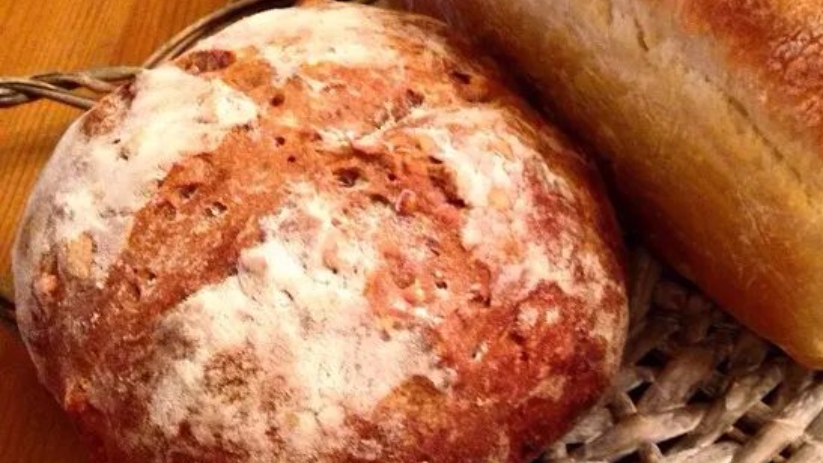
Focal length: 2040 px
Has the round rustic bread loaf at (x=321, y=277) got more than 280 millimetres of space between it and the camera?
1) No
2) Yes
2
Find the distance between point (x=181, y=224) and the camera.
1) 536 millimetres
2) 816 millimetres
1
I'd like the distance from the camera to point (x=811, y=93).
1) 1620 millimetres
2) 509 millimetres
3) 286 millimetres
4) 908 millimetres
2
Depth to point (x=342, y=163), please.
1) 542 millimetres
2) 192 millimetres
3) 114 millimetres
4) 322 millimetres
1
